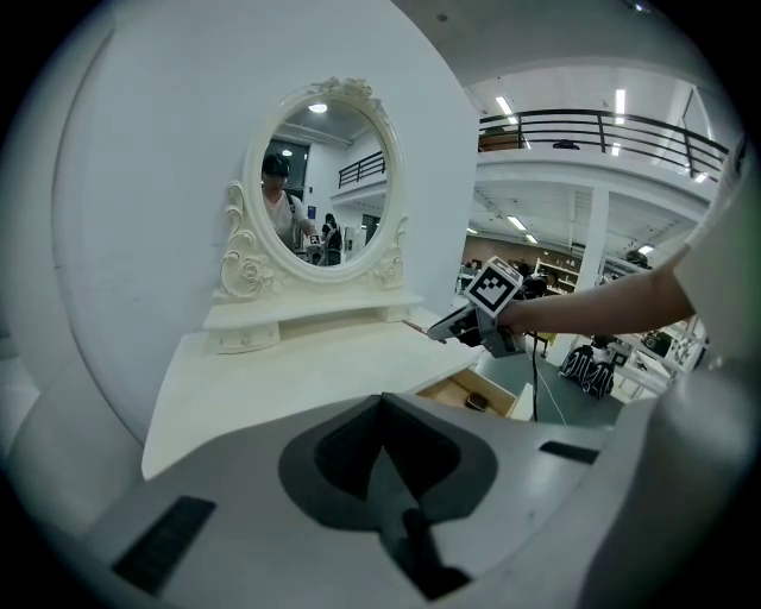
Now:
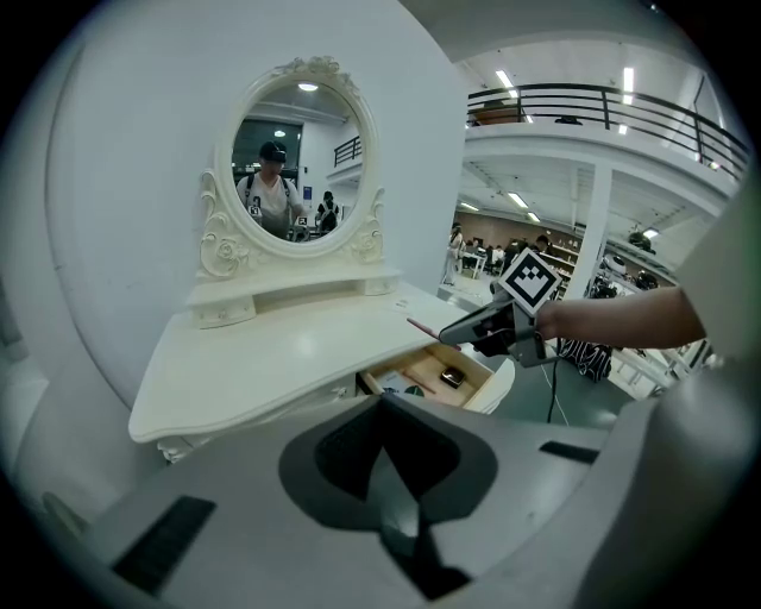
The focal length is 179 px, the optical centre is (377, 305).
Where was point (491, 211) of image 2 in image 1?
[490, 233]
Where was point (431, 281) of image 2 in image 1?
[442, 305]
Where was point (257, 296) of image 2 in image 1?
[282, 322]
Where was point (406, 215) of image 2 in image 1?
[424, 243]
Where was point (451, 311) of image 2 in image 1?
hidden
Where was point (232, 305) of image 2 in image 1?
[256, 330]
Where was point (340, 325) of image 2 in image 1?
[371, 354]
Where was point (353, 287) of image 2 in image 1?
[375, 313]
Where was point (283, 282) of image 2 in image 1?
[311, 308]
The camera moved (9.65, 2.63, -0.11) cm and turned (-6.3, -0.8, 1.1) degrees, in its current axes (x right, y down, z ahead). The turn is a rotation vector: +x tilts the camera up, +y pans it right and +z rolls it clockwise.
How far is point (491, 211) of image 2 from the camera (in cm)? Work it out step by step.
Same point in image 1: (490, 233)
Lens distortion: too large to triangulate
Estimated depth ~ 440.8 cm
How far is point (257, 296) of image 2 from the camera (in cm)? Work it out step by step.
Same point in image 1: (282, 322)
Lens distortion: too large to triangulate
Estimated depth ~ 52.5 cm
